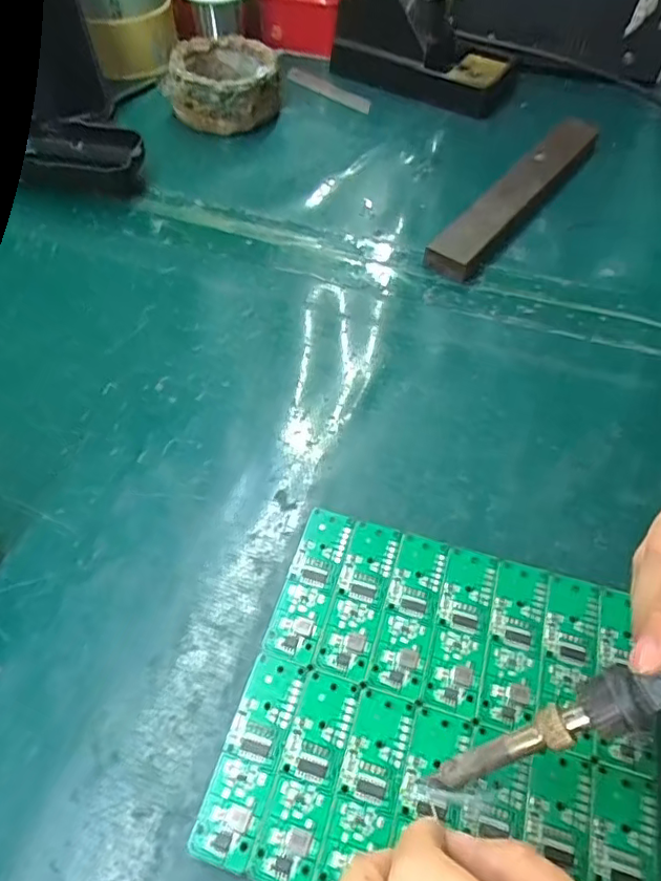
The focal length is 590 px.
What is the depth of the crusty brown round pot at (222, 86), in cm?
48.9
